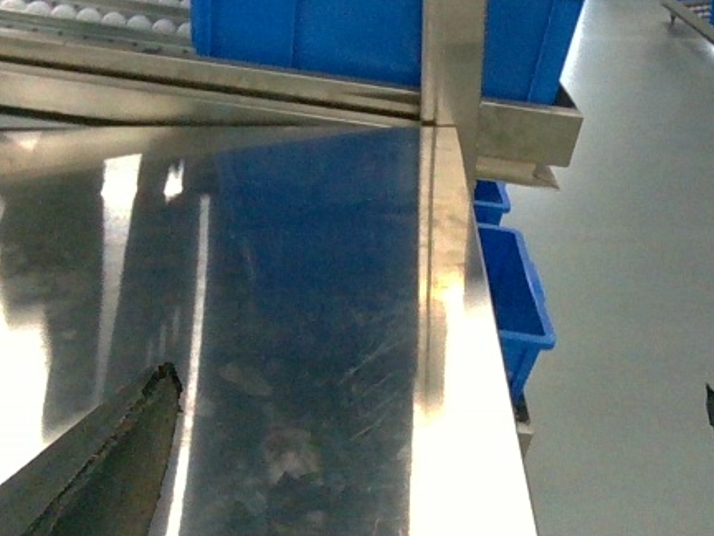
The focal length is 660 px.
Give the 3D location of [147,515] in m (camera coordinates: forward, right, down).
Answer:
(0.095, -0.029, 0.034)

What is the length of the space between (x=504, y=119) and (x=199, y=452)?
56.8 cm

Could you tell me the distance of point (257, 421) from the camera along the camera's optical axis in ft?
1.224

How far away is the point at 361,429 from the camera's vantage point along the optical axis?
1.202ft

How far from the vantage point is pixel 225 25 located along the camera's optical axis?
79.0cm

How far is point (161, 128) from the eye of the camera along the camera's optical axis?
750mm

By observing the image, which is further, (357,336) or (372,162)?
(372,162)

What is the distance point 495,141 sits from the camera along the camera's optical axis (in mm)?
797

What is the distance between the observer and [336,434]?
363 mm

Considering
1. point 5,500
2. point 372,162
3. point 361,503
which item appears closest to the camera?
point 5,500

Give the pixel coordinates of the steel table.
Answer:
(306, 288)

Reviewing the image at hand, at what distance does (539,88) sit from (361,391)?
541mm

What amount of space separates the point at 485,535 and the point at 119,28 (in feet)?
2.857

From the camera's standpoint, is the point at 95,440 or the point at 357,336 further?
the point at 357,336

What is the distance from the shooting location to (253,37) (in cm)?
79.4

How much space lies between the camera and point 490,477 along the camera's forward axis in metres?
0.338

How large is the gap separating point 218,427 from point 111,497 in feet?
0.964

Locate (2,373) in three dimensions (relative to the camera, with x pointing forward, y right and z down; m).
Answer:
(0.411, -0.213, 0.063)
